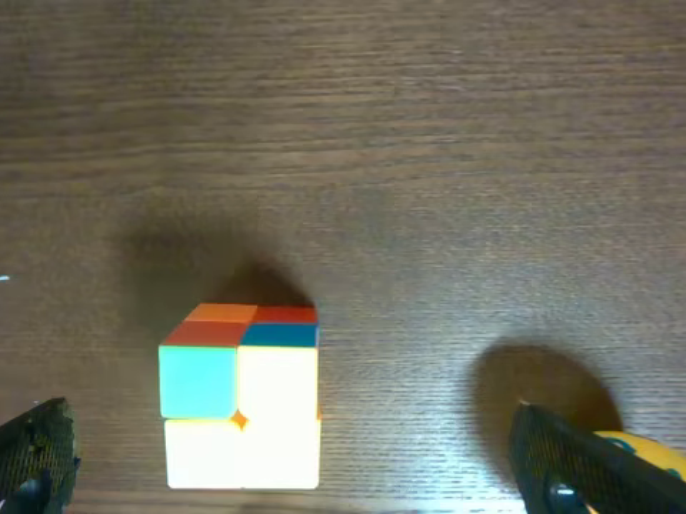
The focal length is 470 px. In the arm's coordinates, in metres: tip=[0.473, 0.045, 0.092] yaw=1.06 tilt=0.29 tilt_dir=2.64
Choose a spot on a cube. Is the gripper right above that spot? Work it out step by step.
Cube: pixel (245, 393)
Going straight down, the gripper lands at: (299, 343)
Error right in the picture ≈ -0.018 m
Error up in the picture ≈ -0.016 m
Picture right, in the arm's axes = (cos(yaw), sin(yaw)) = (cos(1.06), sin(1.06)) = (0.489, 0.872)
Picture up, in the arm's axes = (-sin(yaw), cos(yaw)) = (-0.872, 0.489)
Move = error right * picture right + error up * picture up = -0.018 * (0.489, 0.872) + (-0.016) * (-0.872, 0.489) = (0.005, -0.024) m
Goal = tip + move = (0.473, 0.045) + (0.005, -0.024) = (0.478, 0.021) m
Distance to move = sqrt(0.005^2 + (-0.024)^2) = 0.025 m
Lined up (within 0.02 m)? 0.025 >= 0.02, so no
